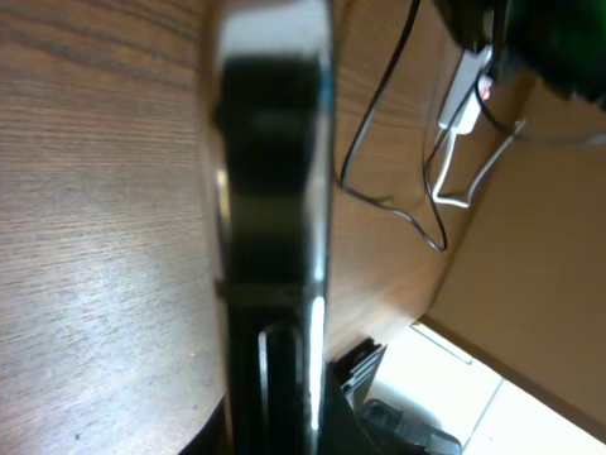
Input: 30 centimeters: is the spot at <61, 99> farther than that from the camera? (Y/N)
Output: N.
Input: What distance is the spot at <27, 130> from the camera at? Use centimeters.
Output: 14.7 centimeters.
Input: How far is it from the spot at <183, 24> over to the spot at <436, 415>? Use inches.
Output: 109.2 inches.
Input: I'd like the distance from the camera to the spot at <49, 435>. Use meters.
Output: 0.214 meters.
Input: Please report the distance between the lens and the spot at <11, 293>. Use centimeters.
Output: 16.7 centimeters.
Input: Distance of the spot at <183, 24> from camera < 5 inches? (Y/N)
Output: N.
